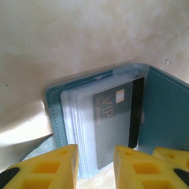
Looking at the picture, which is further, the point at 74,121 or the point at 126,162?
the point at 74,121

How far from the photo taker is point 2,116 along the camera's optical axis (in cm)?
9.6

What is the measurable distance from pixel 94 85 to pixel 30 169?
0.068 meters

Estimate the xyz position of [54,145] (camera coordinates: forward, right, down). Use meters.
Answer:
(0.124, -0.032, 0.041)

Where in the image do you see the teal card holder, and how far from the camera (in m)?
[168,114], 0.118 m

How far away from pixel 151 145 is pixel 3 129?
0.413 feet

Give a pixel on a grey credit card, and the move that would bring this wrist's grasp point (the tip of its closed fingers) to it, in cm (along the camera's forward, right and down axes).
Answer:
[113, 126], offset (4.4, 1.6, -0.7)

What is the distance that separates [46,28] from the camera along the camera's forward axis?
9.1 cm

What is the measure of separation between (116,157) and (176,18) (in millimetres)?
149

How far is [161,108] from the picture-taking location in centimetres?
12.5

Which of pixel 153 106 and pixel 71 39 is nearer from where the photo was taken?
pixel 71 39

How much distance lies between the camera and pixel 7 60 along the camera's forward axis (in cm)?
8.6

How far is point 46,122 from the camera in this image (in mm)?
115

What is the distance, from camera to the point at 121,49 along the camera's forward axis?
0.424ft

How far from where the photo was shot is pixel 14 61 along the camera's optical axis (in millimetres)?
88

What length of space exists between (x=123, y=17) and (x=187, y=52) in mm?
116

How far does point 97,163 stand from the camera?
148mm

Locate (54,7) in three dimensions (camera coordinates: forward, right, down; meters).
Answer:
(0.089, -0.023, -0.050)

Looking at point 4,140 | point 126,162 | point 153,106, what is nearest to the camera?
point 126,162
